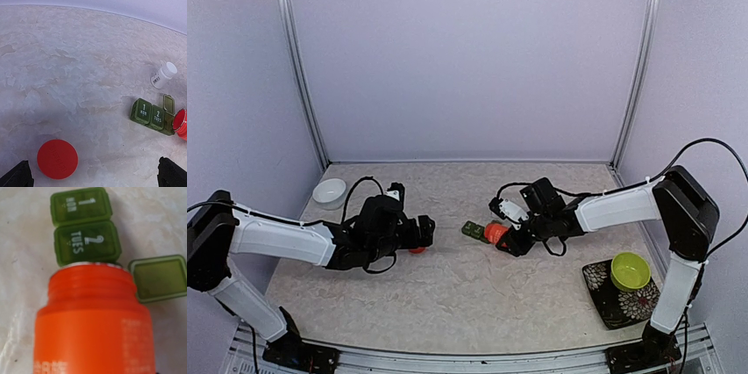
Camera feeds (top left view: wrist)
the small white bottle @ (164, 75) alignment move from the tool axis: 5.6 inches right, then 0.0 inches up.
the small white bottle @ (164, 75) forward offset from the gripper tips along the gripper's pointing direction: 8.0 inches.
